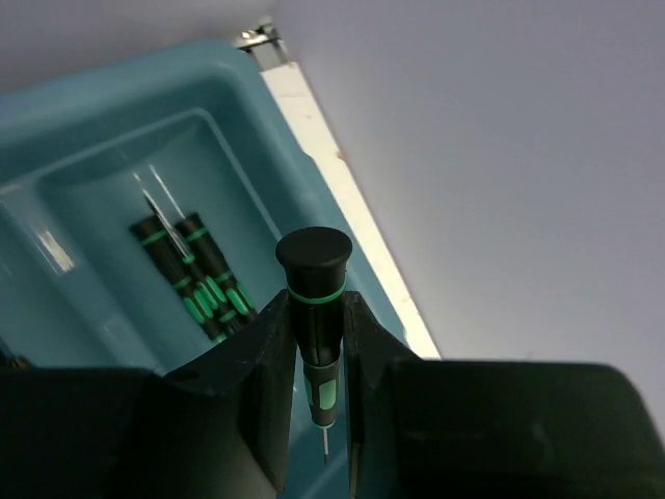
Question: The slim black screwdriver located at x=313, y=255: less than 20 cm from camera? Write 1 for yes and 0 for no.
Answer: 1

Question: Between the slim black screwdriver located at x=313, y=255 and the surface at x=612, y=300, how far is it?
Answer: 24 cm

Question: Which lies at the greater depth: the surface at x=461, y=64 or the surface at x=403, y=102?
Answer: the surface at x=403, y=102

